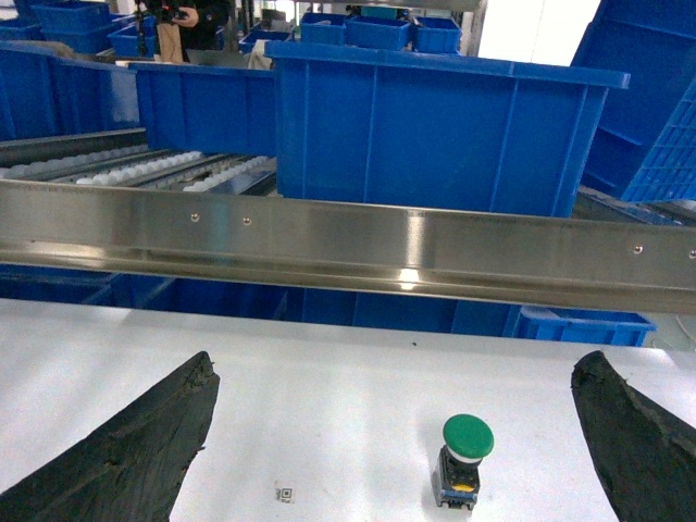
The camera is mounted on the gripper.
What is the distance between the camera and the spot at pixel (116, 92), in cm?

Along the camera's viewing axis, the spot at pixel (116, 92) is 102.2 cm out.

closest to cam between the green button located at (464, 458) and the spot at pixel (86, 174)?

Measured from the camera, the closer of the green button located at (464, 458) and the spot at pixel (86, 174) is the green button located at (464, 458).

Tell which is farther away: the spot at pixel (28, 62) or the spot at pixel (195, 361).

In terms of distance to the camera, between the spot at pixel (28, 62) and the spot at pixel (195, 361) the larger belongs to the spot at pixel (28, 62).

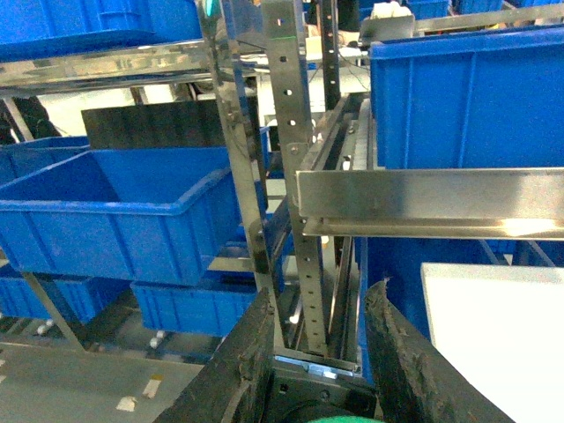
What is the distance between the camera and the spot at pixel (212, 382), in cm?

Along the camera's viewing axis, the spot at pixel (212, 382) is 6.7 cm out.

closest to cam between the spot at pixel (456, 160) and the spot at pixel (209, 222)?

Measured from the camera, the closer of the spot at pixel (456, 160) and the spot at pixel (209, 222) is the spot at pixel (456, 160).

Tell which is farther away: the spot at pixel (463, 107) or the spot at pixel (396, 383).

In terms of distance to the camera, between the spot at pixel (463, 107) and the spot at pixel (396, 383) the larger belongs to the spot at pixel (463, 107).

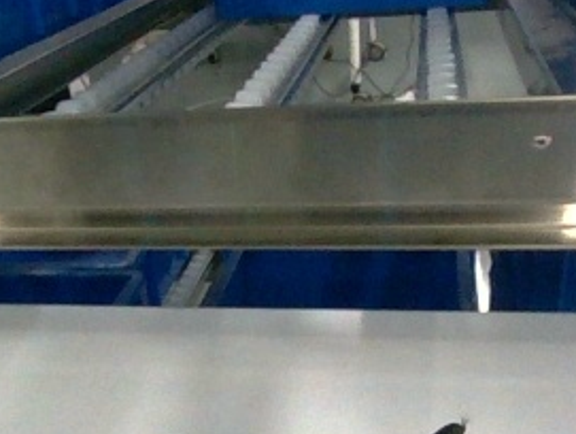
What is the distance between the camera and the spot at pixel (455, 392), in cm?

Along the camera's viewing axis, the spot at pixel (455, 392) is 55.4 cm out.

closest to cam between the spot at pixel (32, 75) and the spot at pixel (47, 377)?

Measured from the camera, the closer of the spot at pixel (32, 75) and the spot at pixel (47, 377) is the spot at pixel (47, 377).

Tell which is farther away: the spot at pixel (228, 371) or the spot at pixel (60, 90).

In terms of distance to the camera, between the spot at pixel (228, 371) and the spot at pixel (60, 90) the larger belongs to the spot at pixel (60, 90).

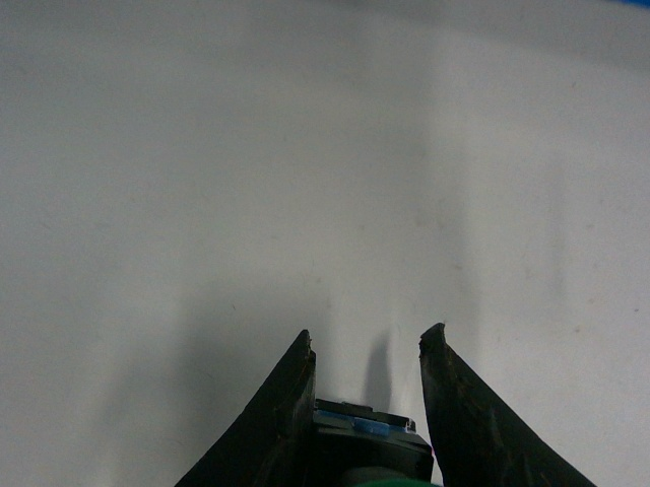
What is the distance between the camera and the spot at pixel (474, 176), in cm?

Along the camera's viewing axis, the spot at pixel (474, 176) is 15.3 cm out.

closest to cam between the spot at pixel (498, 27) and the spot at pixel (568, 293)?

Measured from the camera, the closer of the spot at pixel (498, 27) and the spot at pixel (568, 293) is the spot at pixel (568, 293).

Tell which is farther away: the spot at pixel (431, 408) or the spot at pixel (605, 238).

In terms of distance to the camera, between the spot at pixel (431, 408) and the spot at pixel (605, 238) the larger belongs to the spot at pixel (605, 238).

